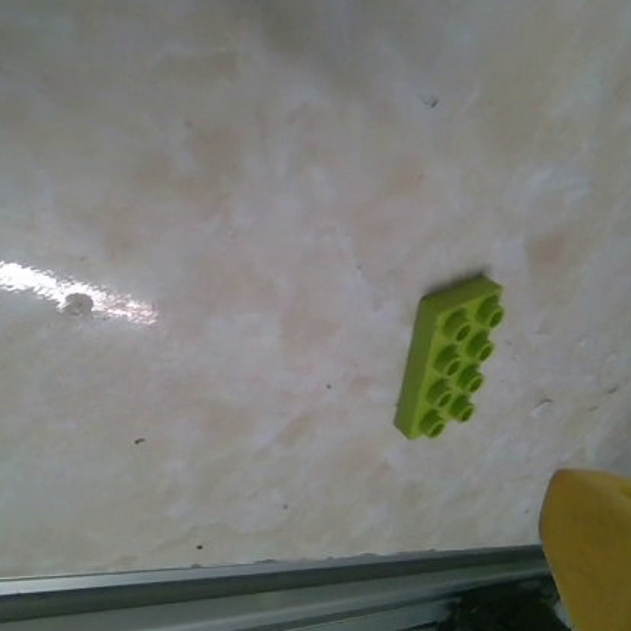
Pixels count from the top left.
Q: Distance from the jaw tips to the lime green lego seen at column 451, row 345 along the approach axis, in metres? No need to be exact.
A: 0.11 m
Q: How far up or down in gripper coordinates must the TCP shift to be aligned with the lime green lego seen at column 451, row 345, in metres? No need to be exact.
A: Down by 0.04 m
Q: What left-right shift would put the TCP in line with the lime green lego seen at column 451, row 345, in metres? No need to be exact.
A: Right by 0.07 m
